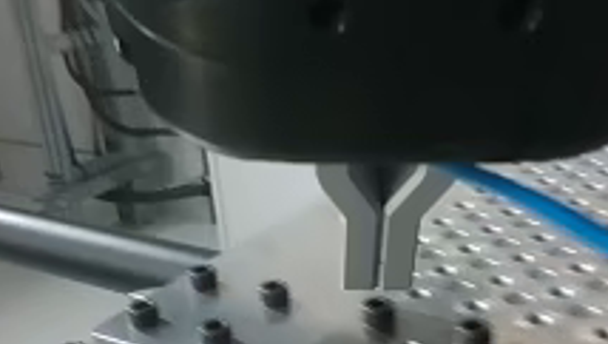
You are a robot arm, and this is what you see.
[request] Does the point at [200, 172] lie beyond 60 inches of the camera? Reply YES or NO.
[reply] YES
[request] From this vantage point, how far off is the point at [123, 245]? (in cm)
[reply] Around 41.1 centimeters.
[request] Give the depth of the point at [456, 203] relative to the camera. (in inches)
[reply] Approximately 13.9 inches.
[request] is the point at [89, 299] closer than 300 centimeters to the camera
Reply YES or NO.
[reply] YES
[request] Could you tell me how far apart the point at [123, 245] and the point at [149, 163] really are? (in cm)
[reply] Around 184.3 centimeters.
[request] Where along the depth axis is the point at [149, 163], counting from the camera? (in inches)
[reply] 87.6 inches, roughly.
